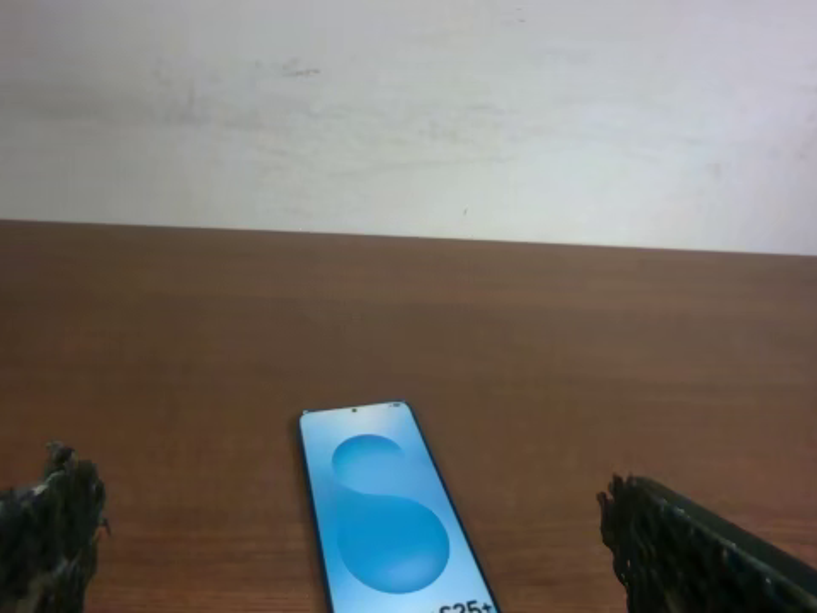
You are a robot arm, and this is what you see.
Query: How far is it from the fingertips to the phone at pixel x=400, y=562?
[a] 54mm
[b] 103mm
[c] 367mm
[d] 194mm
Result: [d]
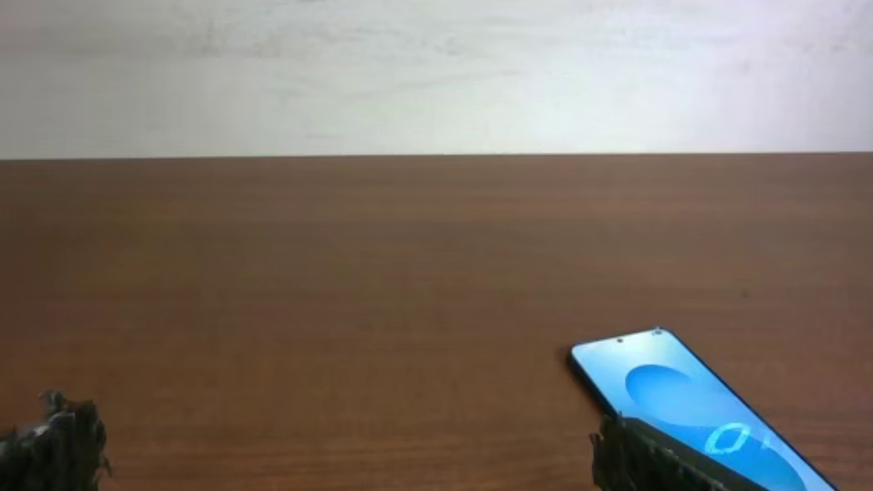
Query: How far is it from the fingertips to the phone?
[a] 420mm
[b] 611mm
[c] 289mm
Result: [c]
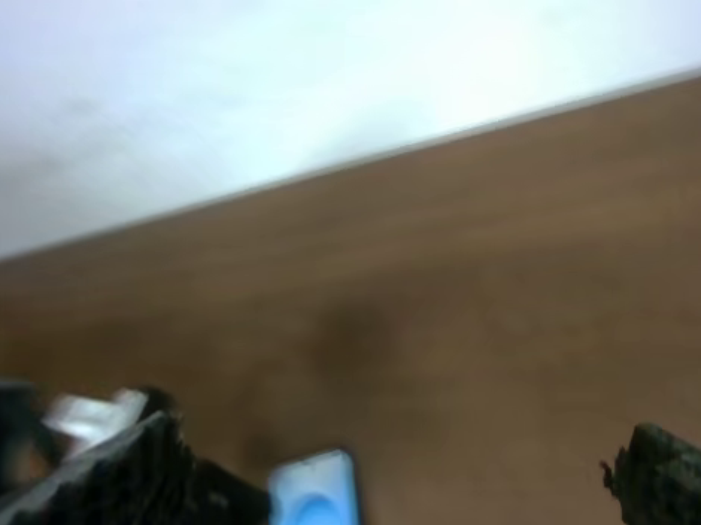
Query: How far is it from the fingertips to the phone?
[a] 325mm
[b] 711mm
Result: [a]
